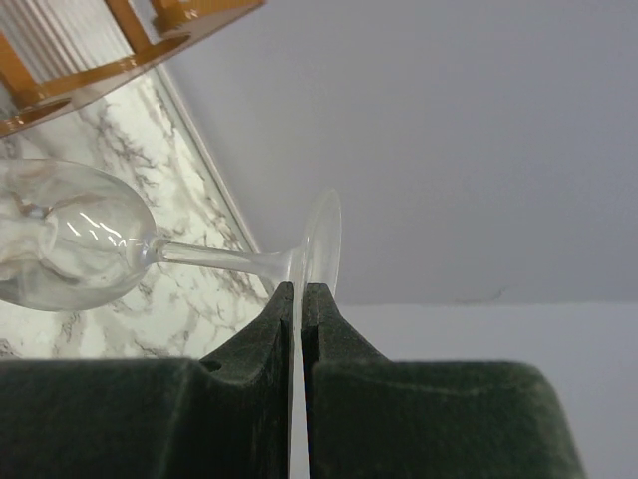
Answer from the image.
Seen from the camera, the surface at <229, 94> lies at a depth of 0.578 meters.
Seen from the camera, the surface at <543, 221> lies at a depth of 0.485 meters.
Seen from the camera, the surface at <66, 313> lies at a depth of 0.445 meters.
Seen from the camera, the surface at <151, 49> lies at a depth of 0.346 meters.
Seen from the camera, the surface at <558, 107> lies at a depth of 0.412 meters.
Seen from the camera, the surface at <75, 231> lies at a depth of 0.170 meters.
